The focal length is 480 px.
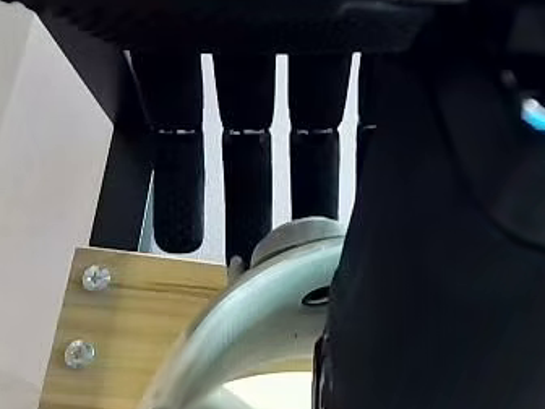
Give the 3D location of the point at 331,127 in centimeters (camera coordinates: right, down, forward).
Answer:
(1.8, -2.4, 14.8)

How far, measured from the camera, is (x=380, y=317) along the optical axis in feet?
0.203

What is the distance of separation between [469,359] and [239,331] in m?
0.066

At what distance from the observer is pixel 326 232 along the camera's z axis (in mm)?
119

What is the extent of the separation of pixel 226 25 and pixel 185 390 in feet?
0.272

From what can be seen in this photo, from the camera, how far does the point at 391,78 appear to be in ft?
0.185

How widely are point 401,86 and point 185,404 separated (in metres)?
0.089

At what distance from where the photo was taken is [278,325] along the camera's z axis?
0.115 metres

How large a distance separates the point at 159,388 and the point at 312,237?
0.049 meters

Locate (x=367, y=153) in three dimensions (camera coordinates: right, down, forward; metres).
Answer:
(0.012, -0.007, 0.061)

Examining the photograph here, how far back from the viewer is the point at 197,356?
0.112m

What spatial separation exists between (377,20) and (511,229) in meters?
0.028

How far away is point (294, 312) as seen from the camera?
0.377 ft

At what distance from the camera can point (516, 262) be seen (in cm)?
4.9

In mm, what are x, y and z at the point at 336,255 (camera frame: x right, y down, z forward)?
(15, 12, 112)

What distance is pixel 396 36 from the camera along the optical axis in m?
0.060

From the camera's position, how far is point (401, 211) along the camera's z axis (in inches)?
2.22
